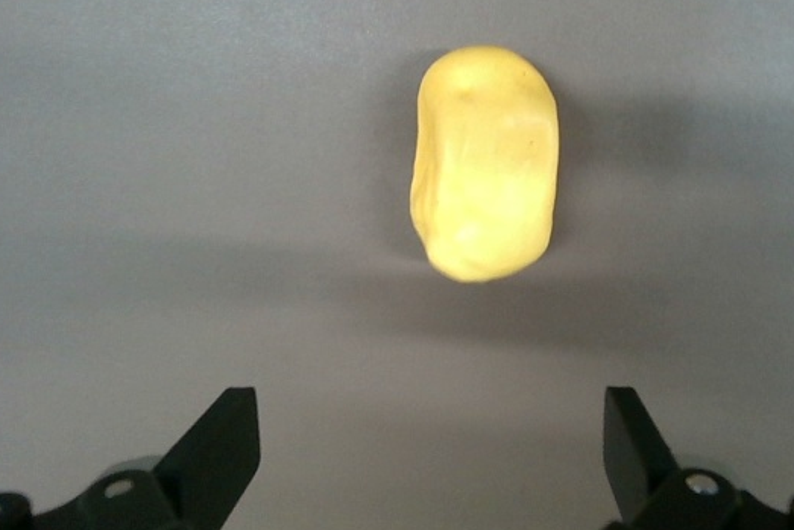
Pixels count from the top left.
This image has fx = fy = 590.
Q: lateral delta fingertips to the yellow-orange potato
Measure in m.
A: right: 0.016
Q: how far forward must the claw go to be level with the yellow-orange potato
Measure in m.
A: 0.027
